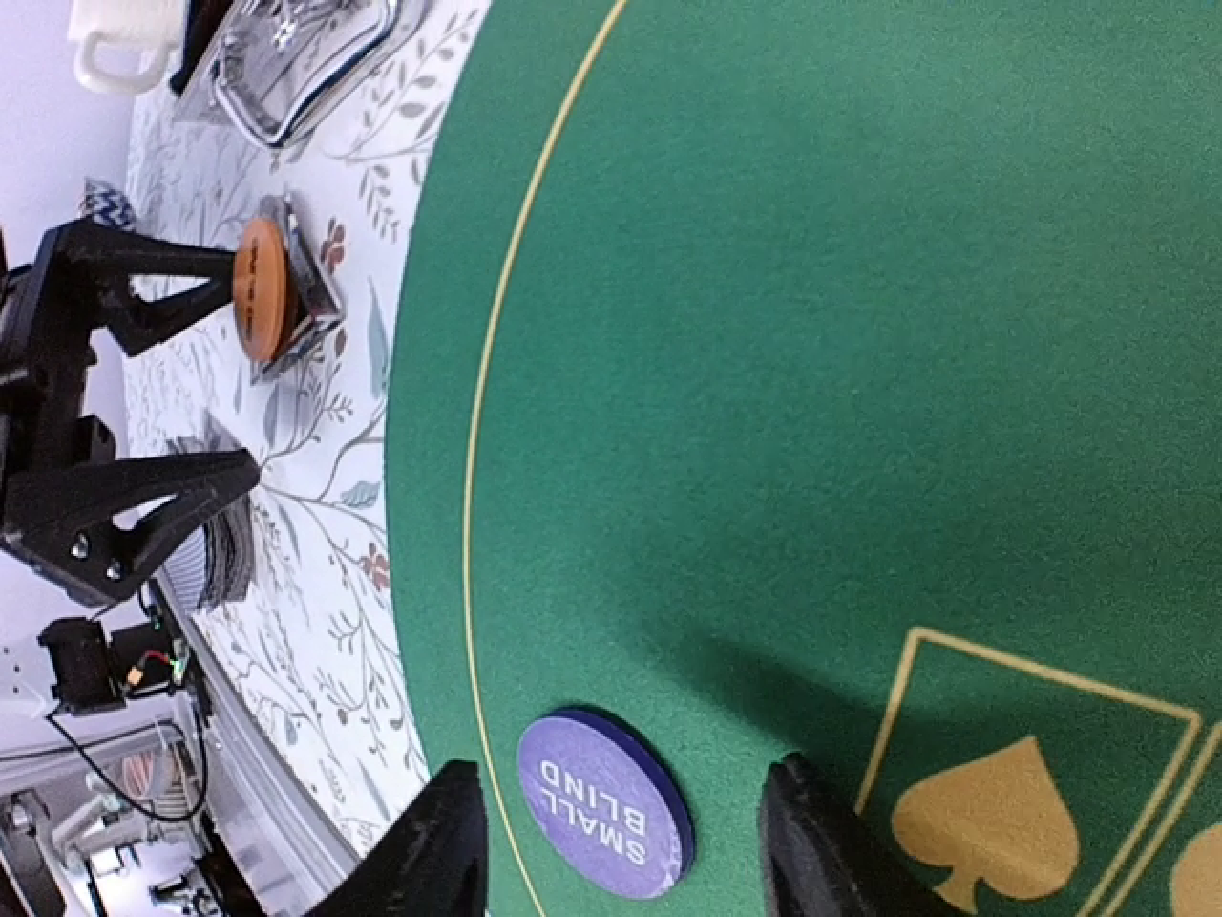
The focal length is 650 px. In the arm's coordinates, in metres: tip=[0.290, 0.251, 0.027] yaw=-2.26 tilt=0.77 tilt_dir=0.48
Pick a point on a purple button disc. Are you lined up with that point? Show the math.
Purple button disc: pixel (608, 807)
Going straight down, the gripper lands at: (693, 736)
Offset right in the picture ≈ -0.017 m
Offset up in the picture ≈ -0.023 m
Picture right, in the arm's axes = (cos(yaw), sin(yaw)) = (cos(-2.26), sin(-2.26)) = (-0.636, -0.772)
Picture up, in the arm's axes = (-sin(yaw), cos(yaw)) = (0.772, -0.636)
Move = offset right × picture right + offset up × picture up = -0.017 × (-0.636, -0.772) + (-0.023) × (0.772, -0.636) = (-0.007, 0.028) m
Target = tip + move = (0.290, 0.251) + (-0.007, 0.028) = (0.283, 0.279) m
Distance to move = √((-0.007)² + 0.028²) = 0.029 m
Lined up (within 0.02 m)? 0.029 ≥ 0.02, so no
